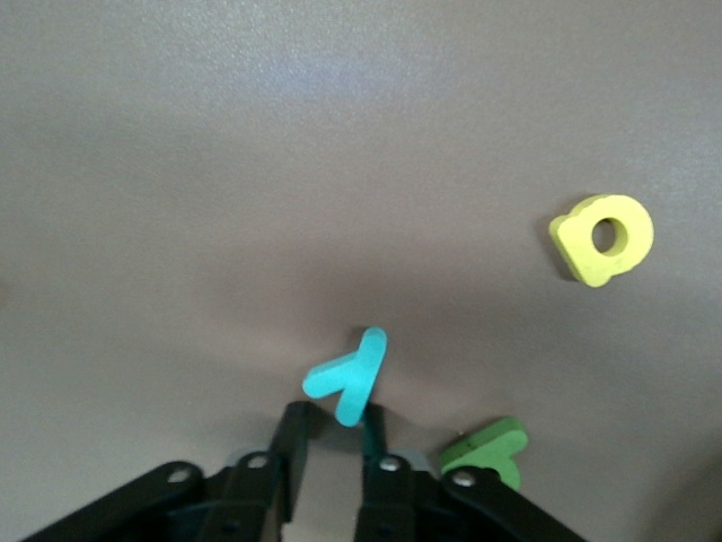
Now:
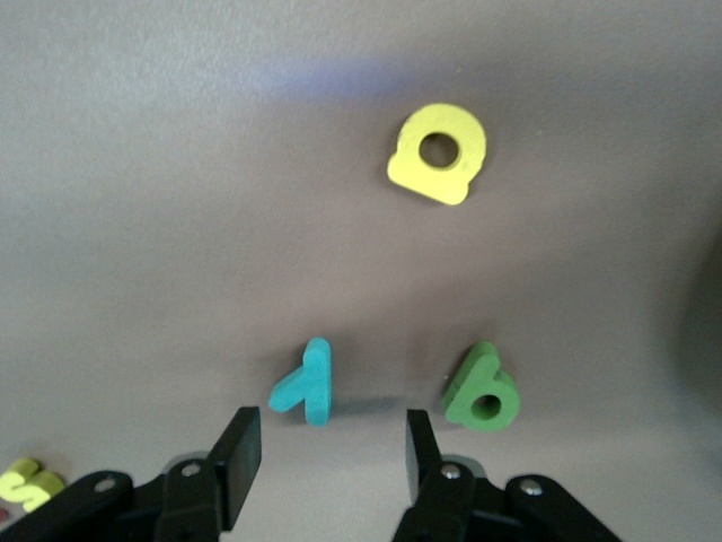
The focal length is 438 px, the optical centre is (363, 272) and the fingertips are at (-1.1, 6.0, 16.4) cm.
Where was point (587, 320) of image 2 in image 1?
[609, 450]
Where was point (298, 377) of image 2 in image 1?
[347, 362]
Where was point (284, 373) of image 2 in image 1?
[334, 355]
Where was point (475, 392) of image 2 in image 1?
[486, 460]
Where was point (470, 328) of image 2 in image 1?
[514, 399]
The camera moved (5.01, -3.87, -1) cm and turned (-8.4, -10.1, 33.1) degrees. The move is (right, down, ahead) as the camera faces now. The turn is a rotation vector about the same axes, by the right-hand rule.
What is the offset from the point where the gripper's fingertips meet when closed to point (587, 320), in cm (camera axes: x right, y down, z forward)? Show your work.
In image 1: (609, 450)
Lens distortion: small
Corrected for the turn = (609, 450) rotated by (8.4, 10.1, -33.1) degrees = (760, 200)
Parallax in x = 760 - 587 = 173 px
Pixels from centre = 760 - 363 = 397 px
Depth = (focal length · move right - pixels from centre · move ahead) / parallax = (438 · 5.01 - 397 · (-1)) / 173 = (2194.38 - (-397)) / 173 = 2591.38 / 173 = 15.0 cm
Right of the camera = (x - centre x) · depth / focal length = (587 - 363) · 15.0 / 438 = 7.7 cm
Down from the camera = (y - centre y) · depth / focal length = (320 - 272) · 15.0 / 438 = 1.6 cm
Offset = (right, down, depth) - fingertips = (7.7, 1.6, 15.0) - (-1.1, 6.0, 16.4) = (8.8, -4.4, -1.4) cm
Is that point where the fingertips would close? no
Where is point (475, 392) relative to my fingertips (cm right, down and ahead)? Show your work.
In image 1: (486, 460)
Lens distortion: small
Corrected for the turn = (486, 460) rotated by (8.4, 10.1, -33.1) degrees = (635, 281)
Parallax in x = 635 - 475 = 160 px
Pixels from centre = 635 - 363 = 272 px
Depth = (focal length · move right - pixels from centre · move ahead) / parallax = (438 · 5.01 - 272 · (-1)) / 160 = (2194.38 - (-272)) / 160 = 2466.38 / 160 = 15.4 cm
Right of the camera = (x - centre x) · depth / focal length = (475 - 363) · 15.4 / 438 = 3.9 cm
Down from the camera = (y - centre y) · depth / focal length = (392 - 272) · 15.4 / 438 = 4.2 cm
Offset = (right, down, depth) - fingertips = (3.9, 4.2, 15.4) - (-1.1, 6.0, 16.4) = (5.0, -1.8, -1.0) cm
Is that point where the fingertips would close? no
